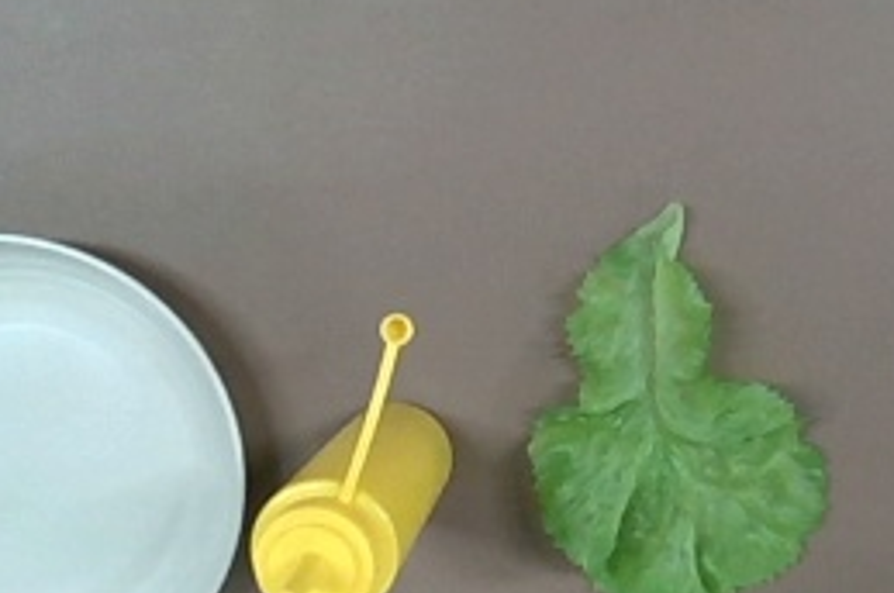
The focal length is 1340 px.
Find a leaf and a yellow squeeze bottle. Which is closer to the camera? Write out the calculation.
Leaf: pixel (681, 477), depth ≈ 54.5 cm
Yellow squeeze bottle: pixel (336, 532), depth ≈ 41.2 cm
Comparison: 41.2 < 54.5
Closer to the camera: yellow squeeze bottle
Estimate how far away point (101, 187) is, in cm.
55.1
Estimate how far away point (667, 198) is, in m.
0.551
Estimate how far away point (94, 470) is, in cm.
56.0
